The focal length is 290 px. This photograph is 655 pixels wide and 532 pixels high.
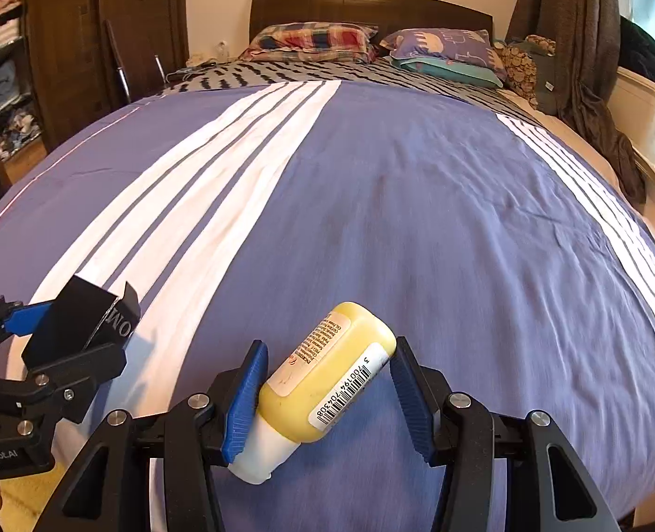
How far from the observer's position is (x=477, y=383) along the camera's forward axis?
0.421ft

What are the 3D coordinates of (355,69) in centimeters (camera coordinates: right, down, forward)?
(11.0, -77.6, 94.5)

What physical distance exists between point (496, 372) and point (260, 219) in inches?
7.79

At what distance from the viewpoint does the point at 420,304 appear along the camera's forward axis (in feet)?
0.54

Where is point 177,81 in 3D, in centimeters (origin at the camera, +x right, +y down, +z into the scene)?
(-87.2, -108.9, 126.8)

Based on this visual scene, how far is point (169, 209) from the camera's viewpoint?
0.793 feet

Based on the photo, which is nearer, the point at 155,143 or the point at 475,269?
the point at 475,269

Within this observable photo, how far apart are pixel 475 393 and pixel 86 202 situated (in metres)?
0.43

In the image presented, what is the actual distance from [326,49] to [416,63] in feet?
1.40

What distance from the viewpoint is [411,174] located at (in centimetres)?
28.6

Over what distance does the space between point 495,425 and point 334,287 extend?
122 millimetres

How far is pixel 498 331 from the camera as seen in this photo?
14.9cm

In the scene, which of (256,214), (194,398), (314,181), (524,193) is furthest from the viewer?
(524,193)

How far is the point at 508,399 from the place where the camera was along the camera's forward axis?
0.12m

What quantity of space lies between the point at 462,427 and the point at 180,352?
138 mm

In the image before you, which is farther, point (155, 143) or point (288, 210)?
point (155, 143)

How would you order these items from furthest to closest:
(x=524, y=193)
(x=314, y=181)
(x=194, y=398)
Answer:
(x=524, y=193)
(x=314, y=181)
(x=194, y=398)

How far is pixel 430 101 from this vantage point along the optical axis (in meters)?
0.59

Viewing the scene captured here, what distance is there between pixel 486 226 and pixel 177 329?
0.25 meters

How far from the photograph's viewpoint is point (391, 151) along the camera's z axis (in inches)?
13.05

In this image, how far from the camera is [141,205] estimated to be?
0.816 feet

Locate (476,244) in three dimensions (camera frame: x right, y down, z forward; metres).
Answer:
(0.116, -0.018, 0.205)

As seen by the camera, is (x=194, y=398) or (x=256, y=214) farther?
(x=256, y=214)
